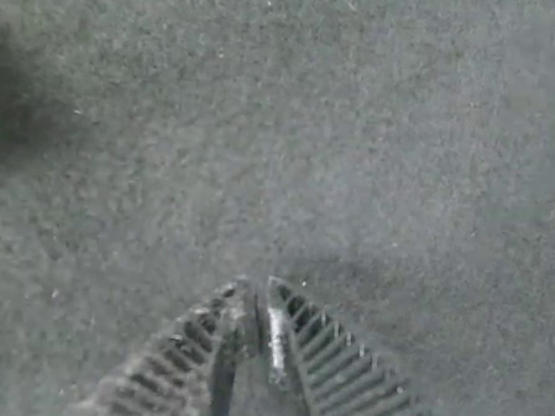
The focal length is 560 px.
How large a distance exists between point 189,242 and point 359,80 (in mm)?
59

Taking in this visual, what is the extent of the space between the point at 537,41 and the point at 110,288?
12.6 centimetres

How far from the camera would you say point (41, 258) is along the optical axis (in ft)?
0.448

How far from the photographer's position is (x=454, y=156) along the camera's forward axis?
144 millimetres

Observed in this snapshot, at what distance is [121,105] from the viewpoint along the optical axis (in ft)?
0.456

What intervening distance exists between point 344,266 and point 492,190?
44 mm

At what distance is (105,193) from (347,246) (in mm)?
61

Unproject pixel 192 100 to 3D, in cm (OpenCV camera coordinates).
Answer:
(-2.1, -2.6, 14.0)

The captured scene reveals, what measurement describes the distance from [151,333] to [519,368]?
0.309 ft

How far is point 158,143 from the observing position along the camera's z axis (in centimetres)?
13.9

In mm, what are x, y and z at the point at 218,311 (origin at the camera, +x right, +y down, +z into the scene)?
(-12, 22, 117)

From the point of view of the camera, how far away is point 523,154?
14.5 cm

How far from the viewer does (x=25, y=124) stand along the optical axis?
0.451ft

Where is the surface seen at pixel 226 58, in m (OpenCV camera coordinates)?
(-0.013, -0.037, 0.141)

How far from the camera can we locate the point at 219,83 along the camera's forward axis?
0.461ft

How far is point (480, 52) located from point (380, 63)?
0.027m

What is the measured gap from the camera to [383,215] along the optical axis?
14.2cm

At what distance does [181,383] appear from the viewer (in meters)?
0.096
